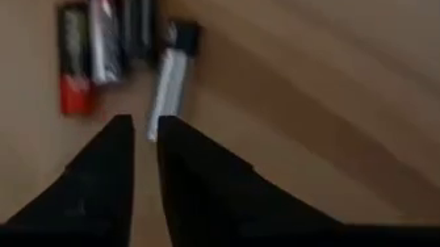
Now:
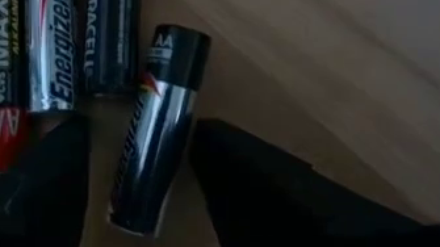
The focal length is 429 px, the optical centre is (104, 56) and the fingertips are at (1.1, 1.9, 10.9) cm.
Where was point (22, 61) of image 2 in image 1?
[88, 49]
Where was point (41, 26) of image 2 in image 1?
[97, 29]
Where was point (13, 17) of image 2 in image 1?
[81, 25]
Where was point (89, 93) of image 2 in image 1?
[128, 64]
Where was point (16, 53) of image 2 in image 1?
[84, 44]
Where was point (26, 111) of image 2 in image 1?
[91, 77]
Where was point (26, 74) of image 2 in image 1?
[90, 56]
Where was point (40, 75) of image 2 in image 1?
[97, 57]
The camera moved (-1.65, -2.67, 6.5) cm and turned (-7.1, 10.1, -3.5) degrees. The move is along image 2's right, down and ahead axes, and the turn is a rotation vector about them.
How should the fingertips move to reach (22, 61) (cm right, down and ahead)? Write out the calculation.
Match in image 1: (88, 49)
Lens distortion: small
With the camera's turn undone = (88, 49) rotated by (7.1, -10.1, 3.5) degrees = (13, -9)
Disparity in y = -9 − 61 = -70 px
Pixels from centre = -9 − 56 = -65 px
Depth = (focal length × move down − pixels from centre × move ahead) ÷ disparity = (429 × (-2.67) − (-65) × 6.5) ÷ (-70) = (-1145.43 − (-422.5)) ÷ (-70) = -722.93 ÷ (-70) = 10.3 cm
Right of the camera = (x − centre x) × depth ÷ focal length = (22 − 104) × 10.3 ÷ 429 = -2.0 cm
Down from the camera = (y − centre y) × depth ÷ focal length = (61 − 56) × 10.3 ÷ 429 = 0.1 cm
Offset = (right, down, depth) − fingertips = (-2.0, 0.1, 10.3) − (1.1, 1.9, 10.9) = (-3.1, -1.8, -0.6) cm
Is that point where the fingertips would close? maybe
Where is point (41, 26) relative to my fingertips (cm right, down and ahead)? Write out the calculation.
Match in image 1: (97, 29)
Lens distortion: small
With the camera's turn undone = (97, 29) rotated by (7.1, -10.1, 3.5) degrees = (23, -29)
Disparity in y = -29 − 26 = -55 px
Pixels from centre = -29 − 56 = -85 px
Depth = (focal length × move down − pixels from centre × move ahead) ÷ disparity = (429 × (-2.67) − (-85) × 6.5) ÷ (-55) = (-1145.43 − (-552.5)) ÷ (-55) = -592.93 ÷ (-55) = 10.8 cm
Right of the camera = (x − centre x) × depth ÷ focal length = (41 − 104) × 10.8 ÷ 429 = -1.6 cm
Down from the camera = (y − centre y) × depth ÷ focal length = (26 − 56) × 10.8 ÷ 429 = -0.8 cm
Offset = (right, down, depth) − fingertips = (-1.6, -0.8, 10.8) − (1.1, 1.9, 10.9) = (-2.7, -2.7, -0.1) cm
Is that point where the fingertips would close? no
